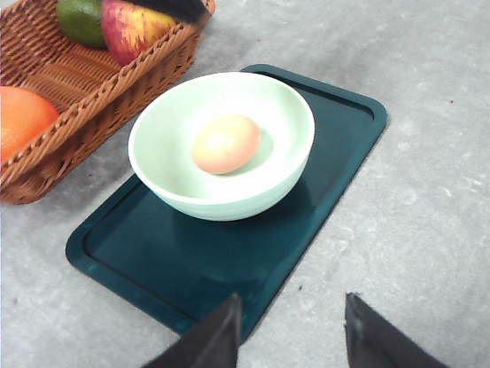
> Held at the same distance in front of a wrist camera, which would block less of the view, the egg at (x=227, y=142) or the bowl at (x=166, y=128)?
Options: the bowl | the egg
the egg
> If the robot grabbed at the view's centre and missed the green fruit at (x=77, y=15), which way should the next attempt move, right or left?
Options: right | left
left
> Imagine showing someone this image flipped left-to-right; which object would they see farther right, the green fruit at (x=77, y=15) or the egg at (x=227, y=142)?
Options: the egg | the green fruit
the green fruit
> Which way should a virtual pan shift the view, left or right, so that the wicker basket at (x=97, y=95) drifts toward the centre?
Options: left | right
left
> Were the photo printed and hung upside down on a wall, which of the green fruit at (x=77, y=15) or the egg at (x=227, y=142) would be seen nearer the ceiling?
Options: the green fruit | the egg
the egg
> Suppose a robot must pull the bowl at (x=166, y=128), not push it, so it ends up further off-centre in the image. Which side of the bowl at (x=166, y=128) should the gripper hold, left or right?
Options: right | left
left
